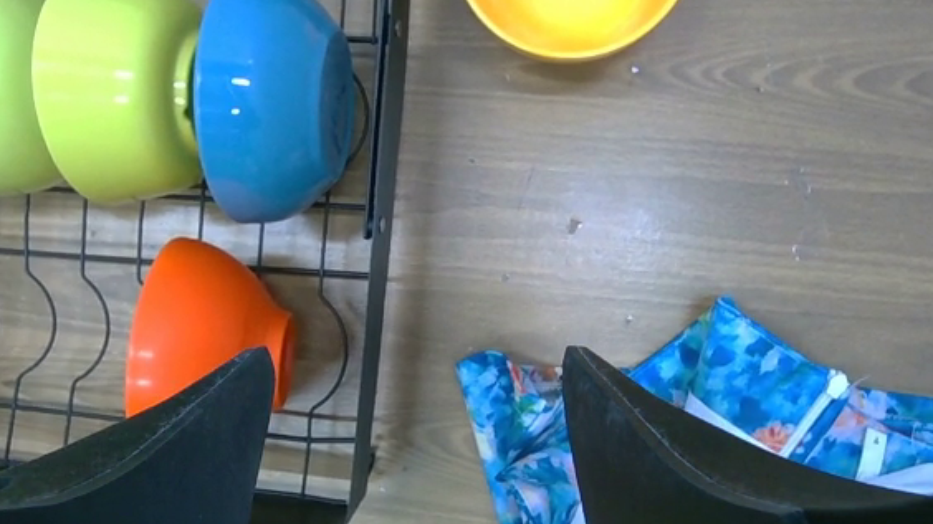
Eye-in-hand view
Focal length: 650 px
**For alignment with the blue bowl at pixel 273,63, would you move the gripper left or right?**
left

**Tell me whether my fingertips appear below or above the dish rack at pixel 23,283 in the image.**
below

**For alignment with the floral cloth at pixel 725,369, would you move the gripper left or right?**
right

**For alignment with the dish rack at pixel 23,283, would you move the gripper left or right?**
left

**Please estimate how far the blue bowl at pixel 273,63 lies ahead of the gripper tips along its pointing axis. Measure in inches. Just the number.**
6.0

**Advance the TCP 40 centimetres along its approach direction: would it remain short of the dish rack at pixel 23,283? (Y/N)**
N

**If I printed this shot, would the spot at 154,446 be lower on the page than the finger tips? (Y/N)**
Y

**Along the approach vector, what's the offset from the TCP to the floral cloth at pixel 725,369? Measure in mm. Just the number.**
84

